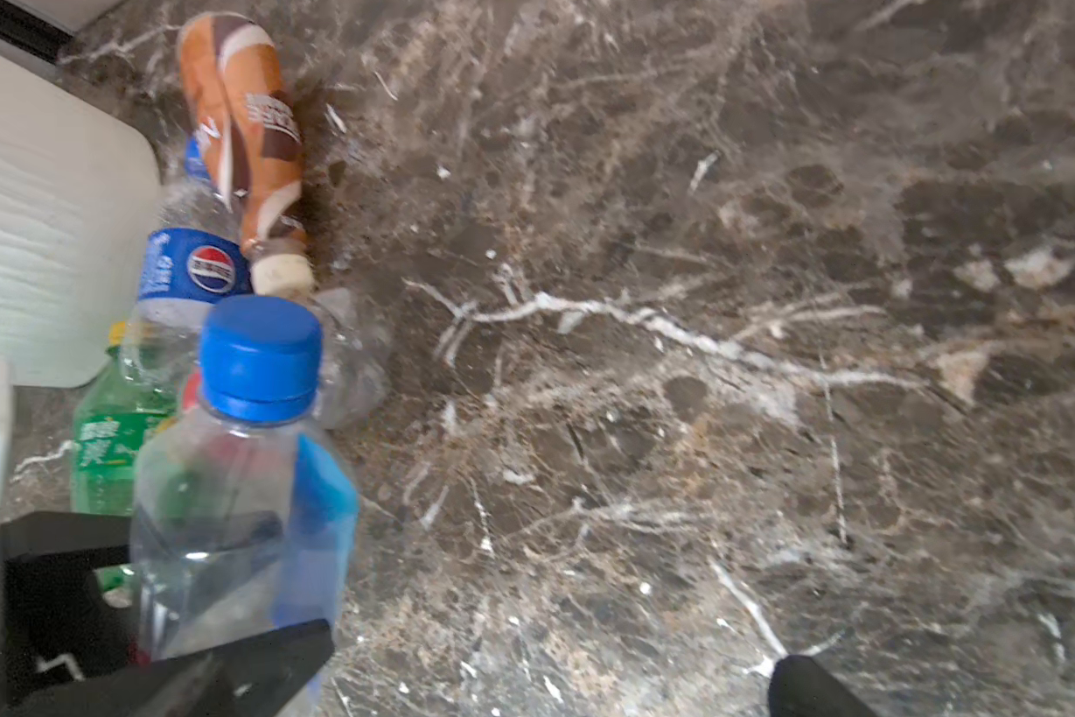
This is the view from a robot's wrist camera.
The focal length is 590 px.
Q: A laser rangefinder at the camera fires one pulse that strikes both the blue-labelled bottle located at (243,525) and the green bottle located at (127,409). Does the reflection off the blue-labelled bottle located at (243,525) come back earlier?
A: yes
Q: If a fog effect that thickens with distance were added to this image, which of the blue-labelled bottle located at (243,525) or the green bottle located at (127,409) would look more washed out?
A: the green bottle
